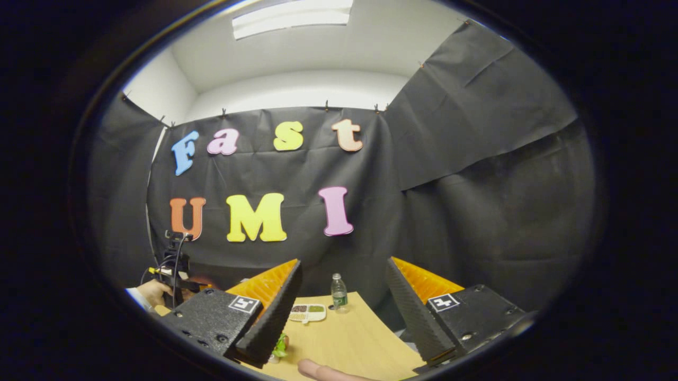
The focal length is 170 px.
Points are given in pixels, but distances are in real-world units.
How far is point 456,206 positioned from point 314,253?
750 mm

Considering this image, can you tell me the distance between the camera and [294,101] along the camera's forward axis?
3.769 feet

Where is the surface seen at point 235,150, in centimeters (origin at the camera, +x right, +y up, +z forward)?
(-67.7, 31.7, 91.3)

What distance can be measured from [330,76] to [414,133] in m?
1.46

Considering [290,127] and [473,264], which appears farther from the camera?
[290,127]

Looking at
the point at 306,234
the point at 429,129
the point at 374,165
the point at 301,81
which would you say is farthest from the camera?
the point at 301,81

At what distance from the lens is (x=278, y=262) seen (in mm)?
823

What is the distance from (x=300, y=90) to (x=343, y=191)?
133.6 cm

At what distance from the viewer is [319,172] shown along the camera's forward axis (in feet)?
3.26

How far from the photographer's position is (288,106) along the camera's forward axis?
1.13m

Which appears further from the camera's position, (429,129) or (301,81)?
(301,81)

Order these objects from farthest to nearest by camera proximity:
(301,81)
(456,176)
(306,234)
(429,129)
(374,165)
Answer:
(301,81), (374,165), (306,234), (429,129), (456,176)

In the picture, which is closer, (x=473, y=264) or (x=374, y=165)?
(x=473, y=264)

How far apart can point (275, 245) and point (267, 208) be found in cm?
24.2

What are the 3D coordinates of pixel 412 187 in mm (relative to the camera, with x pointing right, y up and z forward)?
(402, 40, 896)

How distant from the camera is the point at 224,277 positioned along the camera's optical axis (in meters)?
0.68

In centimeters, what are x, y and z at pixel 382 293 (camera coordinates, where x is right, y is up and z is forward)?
(25.9, -69.5, 85.8)

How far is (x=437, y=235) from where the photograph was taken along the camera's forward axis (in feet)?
2.28

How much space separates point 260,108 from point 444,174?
4.448ft

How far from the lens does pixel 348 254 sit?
91.6cm

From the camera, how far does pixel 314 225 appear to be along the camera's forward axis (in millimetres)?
911

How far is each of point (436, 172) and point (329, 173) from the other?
60.1 centimetres

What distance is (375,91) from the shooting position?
1.51 metres
